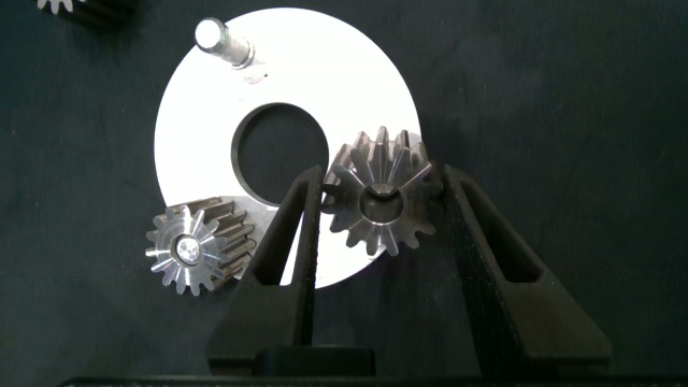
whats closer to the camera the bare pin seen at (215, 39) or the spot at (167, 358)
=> bare pin seen at (215, 39)
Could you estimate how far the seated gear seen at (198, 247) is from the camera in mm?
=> 155
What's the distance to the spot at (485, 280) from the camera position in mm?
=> 82
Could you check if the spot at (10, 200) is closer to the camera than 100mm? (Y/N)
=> N
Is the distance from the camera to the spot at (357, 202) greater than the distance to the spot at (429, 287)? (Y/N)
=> N
